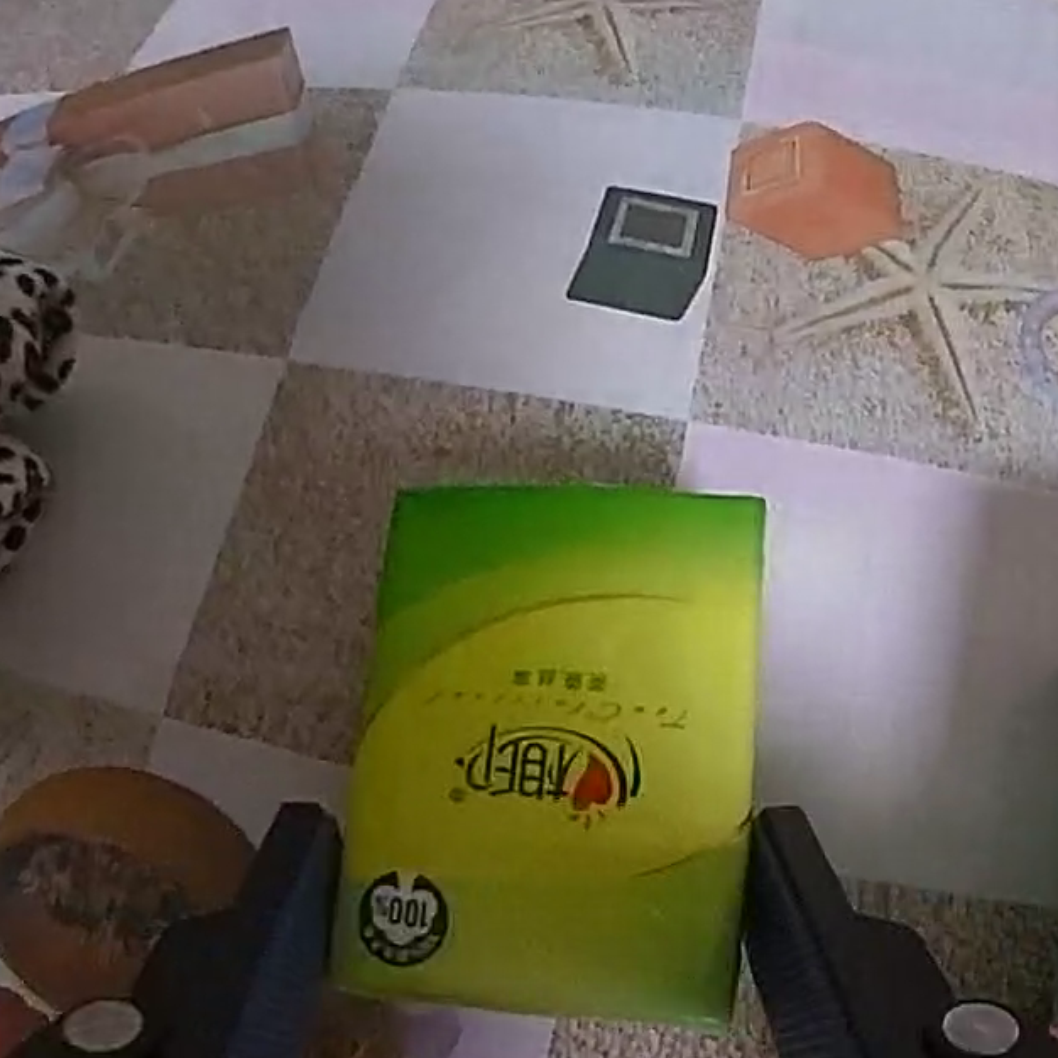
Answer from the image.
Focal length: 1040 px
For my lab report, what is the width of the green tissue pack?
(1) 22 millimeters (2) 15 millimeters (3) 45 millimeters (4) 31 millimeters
(3)
